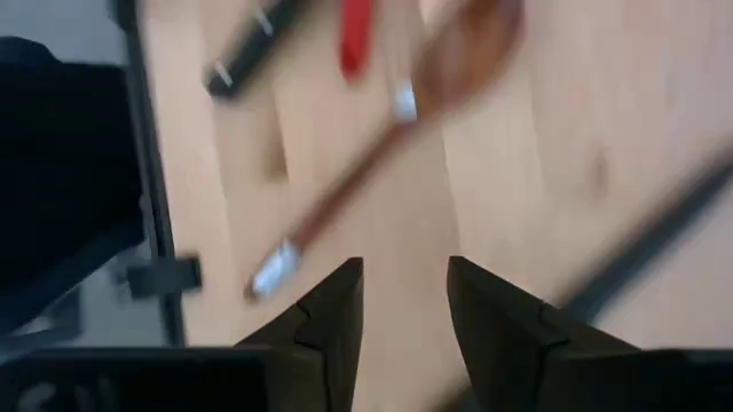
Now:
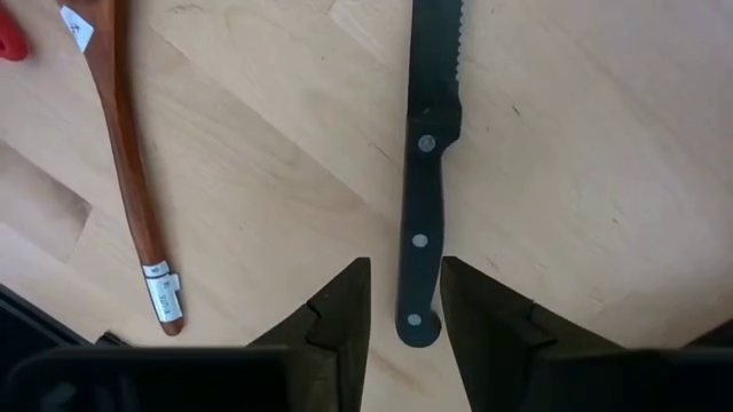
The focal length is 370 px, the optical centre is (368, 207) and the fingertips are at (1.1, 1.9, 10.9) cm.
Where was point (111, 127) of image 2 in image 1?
[355, 160]
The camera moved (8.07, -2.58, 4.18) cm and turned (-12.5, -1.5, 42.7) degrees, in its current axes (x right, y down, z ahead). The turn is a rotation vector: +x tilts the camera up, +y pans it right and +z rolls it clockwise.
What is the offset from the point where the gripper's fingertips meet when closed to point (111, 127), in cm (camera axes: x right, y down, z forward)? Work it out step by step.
Match in image 1: (355, 160)
Lens distortion: small
Without the rotation = (355, 160) rotated by (12.5, 1.5, -42.7) degrees = (304, 101)
Parallax in x = 304 - 111 = 193 px
Pixels from centre = 304 - 368 = -64 px
Depth = (focal length × move right - pixels from centre × move ahead) / parallax = (370 × 8.07 - (-64) × 4.18) / 193 = (2985.9 - (-267.52)) / 193 = 3253.42 / 193 = 16.9 cm
Right of the camera ≈ -11.9 cm
Down from the camera ≈ -3.7 cm
Offset = (right, down, depth) - fingertips = (-11.9, -3.7, 16.9) - (1.1, 1.9, 10.9) = (-13.0, -5.6, 6.0) cm
Is that point where the fingertips would close? no
